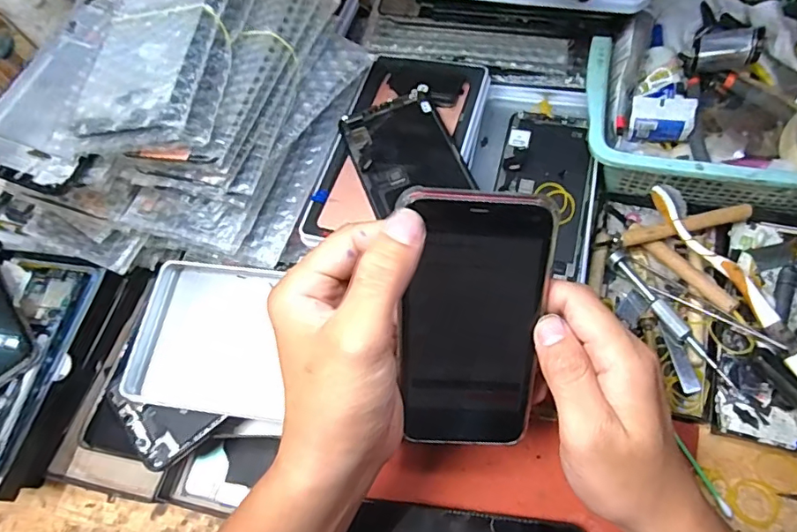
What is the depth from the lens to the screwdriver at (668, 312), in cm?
36.7
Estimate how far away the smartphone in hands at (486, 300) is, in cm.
27.0
